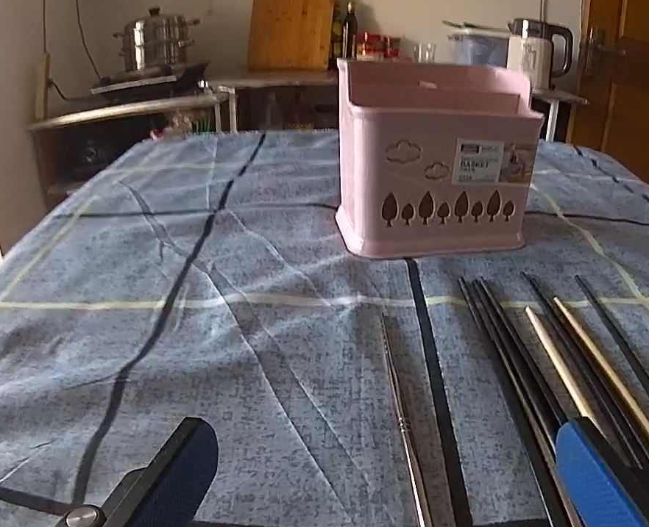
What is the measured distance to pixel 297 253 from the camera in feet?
1.103

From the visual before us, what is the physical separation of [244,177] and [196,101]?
89.7cm

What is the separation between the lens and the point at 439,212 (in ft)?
1.073

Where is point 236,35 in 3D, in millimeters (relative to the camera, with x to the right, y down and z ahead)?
(-366, -888, 1590)

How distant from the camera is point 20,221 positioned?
1298 mm

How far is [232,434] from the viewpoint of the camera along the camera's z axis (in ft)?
0.631

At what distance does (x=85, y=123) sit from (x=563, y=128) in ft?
5.573

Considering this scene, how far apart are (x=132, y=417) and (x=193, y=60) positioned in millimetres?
1737

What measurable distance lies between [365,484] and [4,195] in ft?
5.011

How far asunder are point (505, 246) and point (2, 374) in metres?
0.375

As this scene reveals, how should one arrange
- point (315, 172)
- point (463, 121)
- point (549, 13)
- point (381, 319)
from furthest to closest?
point (549, 13), point (315, 172), point (463, 121), point (381, 319)

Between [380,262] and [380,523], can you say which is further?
[380,262]

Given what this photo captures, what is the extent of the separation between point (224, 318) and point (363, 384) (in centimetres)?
9.8

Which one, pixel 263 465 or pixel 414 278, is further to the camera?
pixel 414 278

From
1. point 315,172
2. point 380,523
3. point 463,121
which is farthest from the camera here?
point 315,172

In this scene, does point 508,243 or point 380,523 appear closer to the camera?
point 380,523

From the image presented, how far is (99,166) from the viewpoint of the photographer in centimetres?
146.6

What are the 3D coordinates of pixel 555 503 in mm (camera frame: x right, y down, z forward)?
(92, 98, 148)

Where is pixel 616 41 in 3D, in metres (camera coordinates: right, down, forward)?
(0.962, -0.797, 1.181)

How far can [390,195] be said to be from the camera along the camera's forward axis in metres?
0.317

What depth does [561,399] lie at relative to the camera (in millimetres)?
200

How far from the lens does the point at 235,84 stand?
1.262 metres

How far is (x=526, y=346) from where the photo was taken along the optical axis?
0.782 feet
